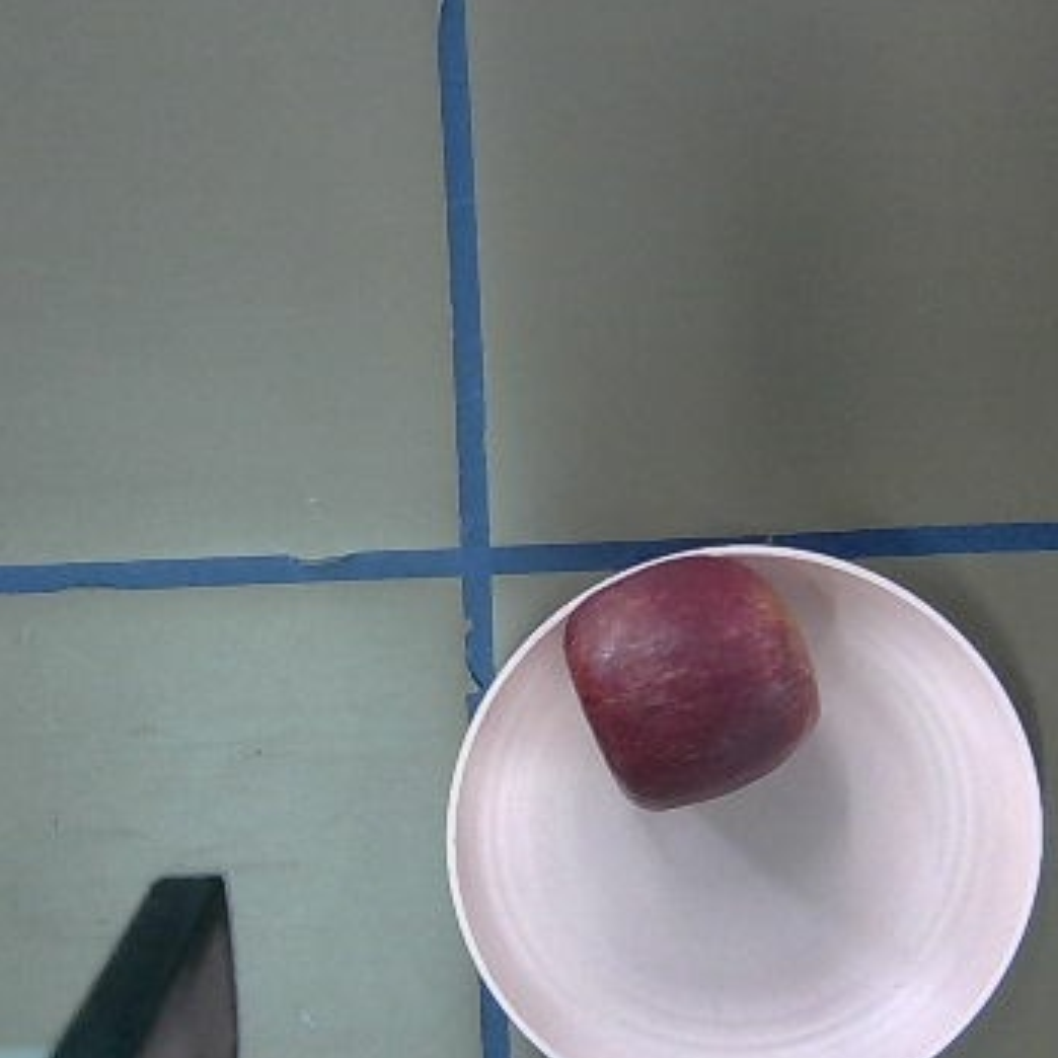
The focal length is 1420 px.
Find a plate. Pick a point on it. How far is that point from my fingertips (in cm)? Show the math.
Where the fingertips would meet: at (655, 911), depth ≈ 15.9 cm
Plate: at (749, 959), depth ≈ 50.0 cm
Ahead = object depth − fingertip depth = 50.0 − 15.9 = 34.1 cm
Right of the fingertips ≈ 5.7 cm
Down from the fingertips ≈ 10.0 cm
Straight-line distance = √(ahead² + right² + down²) = √(34.1² + 5.7² + 10.0²) = 36.0 cm
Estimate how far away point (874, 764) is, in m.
0.492
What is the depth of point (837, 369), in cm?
48.4
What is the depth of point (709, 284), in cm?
48.1
